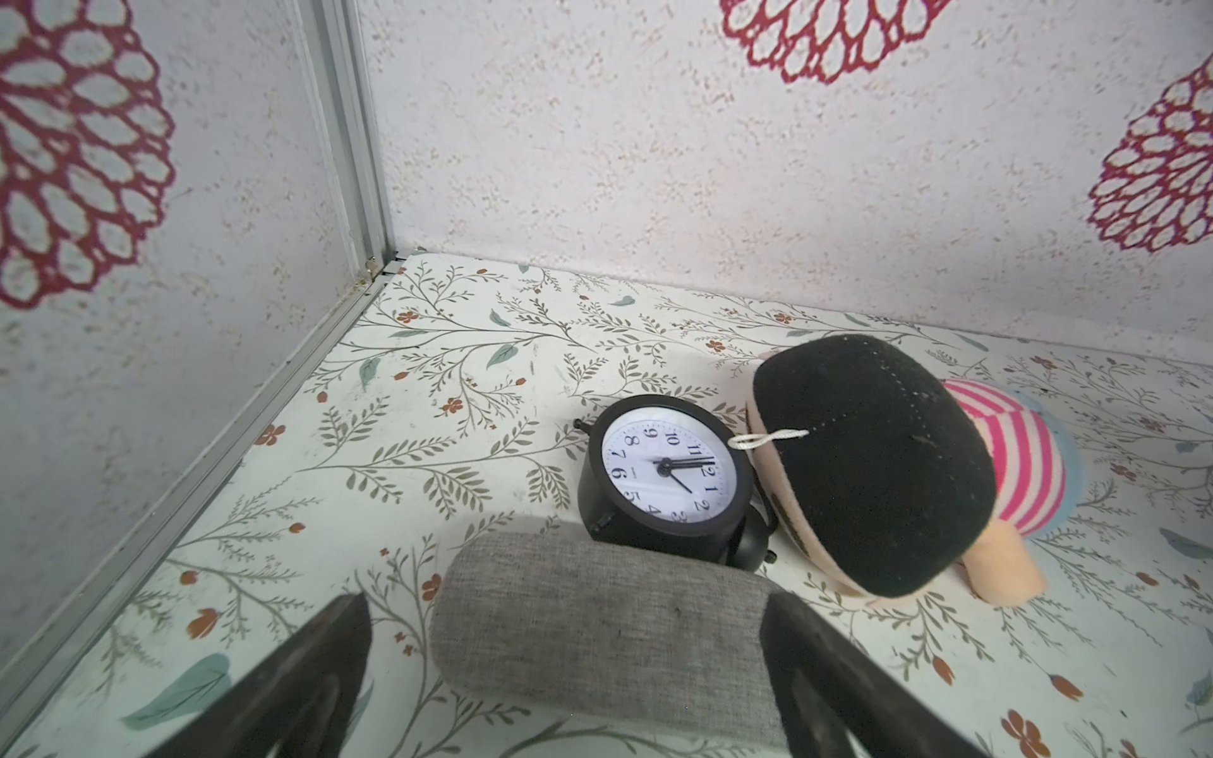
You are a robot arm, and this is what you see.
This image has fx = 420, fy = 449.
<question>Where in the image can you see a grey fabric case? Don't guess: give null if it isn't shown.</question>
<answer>(604, 624)</answer>
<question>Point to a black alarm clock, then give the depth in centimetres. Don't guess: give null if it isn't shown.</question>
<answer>(662, 475), 21.6 cm</answer>
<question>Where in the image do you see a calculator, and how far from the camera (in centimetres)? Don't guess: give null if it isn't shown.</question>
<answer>null</answer>
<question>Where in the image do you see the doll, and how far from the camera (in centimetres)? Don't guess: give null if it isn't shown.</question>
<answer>(872, 472), 18.1 cm</answer>
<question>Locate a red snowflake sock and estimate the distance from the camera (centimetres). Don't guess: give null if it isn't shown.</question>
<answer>null</answer>
